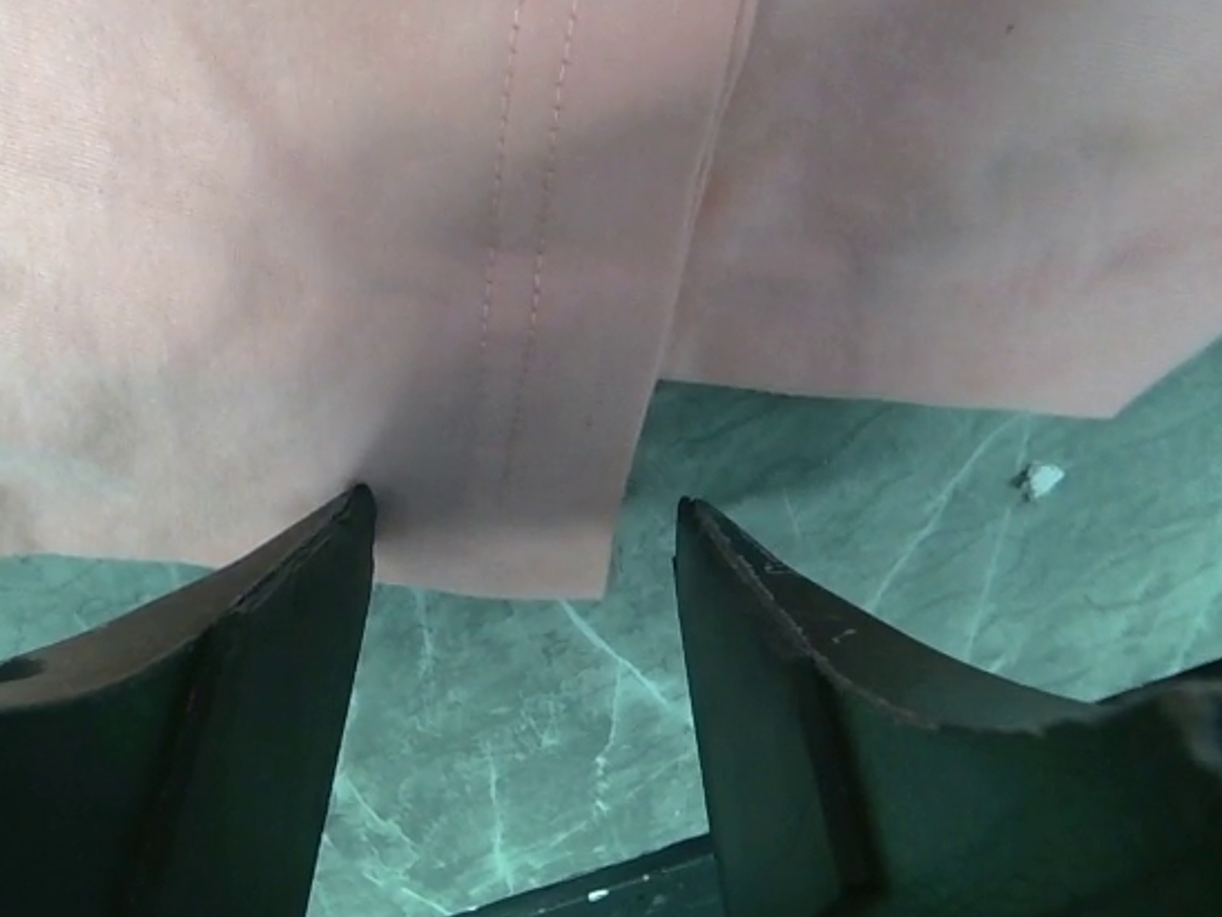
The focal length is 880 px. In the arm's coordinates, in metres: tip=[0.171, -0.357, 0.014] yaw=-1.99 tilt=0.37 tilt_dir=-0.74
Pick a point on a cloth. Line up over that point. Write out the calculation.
Cloth: pixel (275, 186)
Going straight down, the gripper lands at: (520, 497)
Gap right in the picture ~ -0.034 m
Gap up in the picture ~ 0.056 m
Picture right, in the arm's axes = (cos(yaw), sin(yaw)) = (cos(-1.99), sin(-1.99)) = (-0.407, -0.913)
Picture up, in the arm's axes = (-sin(yaw), cos(yaw)) = (0.913, -0.407)
Move = gap right * picture right + gap up * picture up = -0.034 * (-0.407, -0.913) + 0.056 * (0.913, -0.407) = (0.065, 0.008) m
New position = tip + move = (0.171, -0.357) + (0.065, 0.008) = (0.236, -0.349) m
Length of the move = sqrt(0.065**2 + 0.008**2) = 0.065 m
Lined up already (within 0.02 m)? 0.065 >= 0.02, so no
